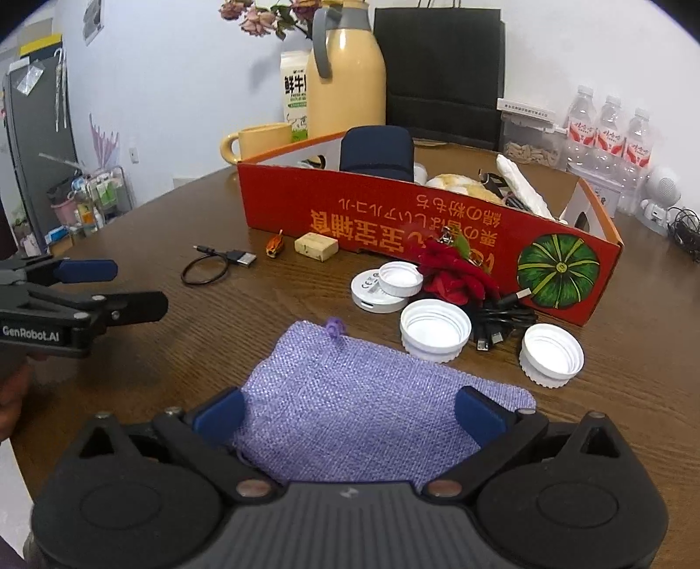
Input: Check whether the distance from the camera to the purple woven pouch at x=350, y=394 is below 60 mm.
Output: No.
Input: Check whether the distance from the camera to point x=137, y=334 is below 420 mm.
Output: Yes.
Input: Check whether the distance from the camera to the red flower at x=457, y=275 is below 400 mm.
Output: Yes.
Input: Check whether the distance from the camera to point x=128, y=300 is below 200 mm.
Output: Yes.
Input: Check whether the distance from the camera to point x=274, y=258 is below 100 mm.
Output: No.
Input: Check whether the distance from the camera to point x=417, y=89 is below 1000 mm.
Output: Yes.
